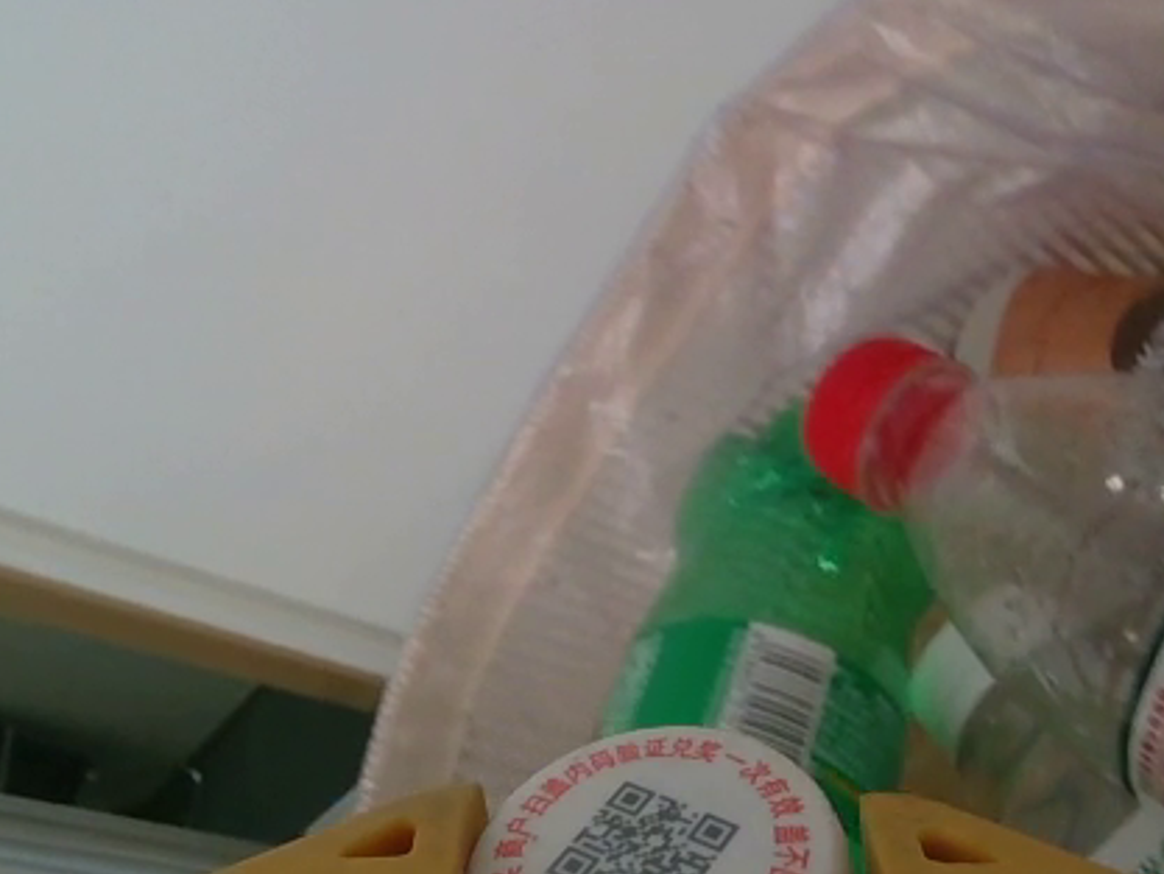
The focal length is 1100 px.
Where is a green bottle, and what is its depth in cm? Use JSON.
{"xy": [796, 596], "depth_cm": 22.5}
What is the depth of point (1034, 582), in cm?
17.5
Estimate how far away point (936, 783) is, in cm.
22.7
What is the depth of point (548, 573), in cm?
28.5
